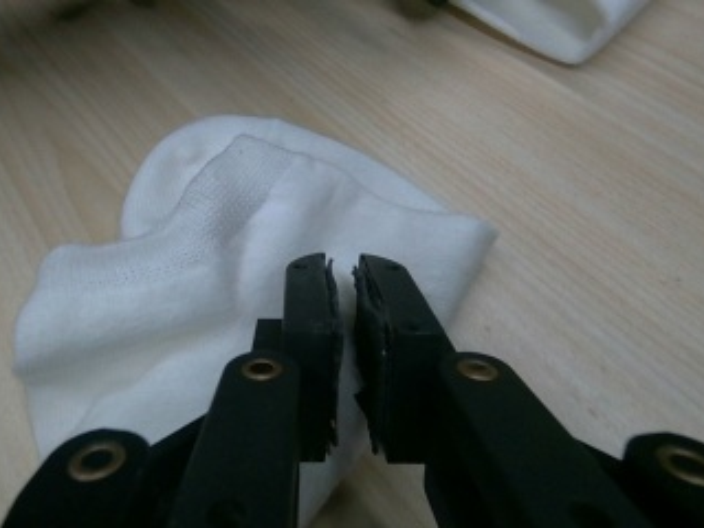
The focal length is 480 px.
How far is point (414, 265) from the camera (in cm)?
10.2
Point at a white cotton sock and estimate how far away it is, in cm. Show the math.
Position in the image: (254, 194)
Endpoints: (15, 347), (410, 186)
Size in pixels = √((410 − 15)² + (347 − 186)²) = 427 px
True size ≈ 10.3 cm
Distance from the camera = focal length × true size ÷ size in pixels = 480 × 10.3 ÷ 427 = 11.6 cm
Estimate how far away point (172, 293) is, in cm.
10.1
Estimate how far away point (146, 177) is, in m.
0.138
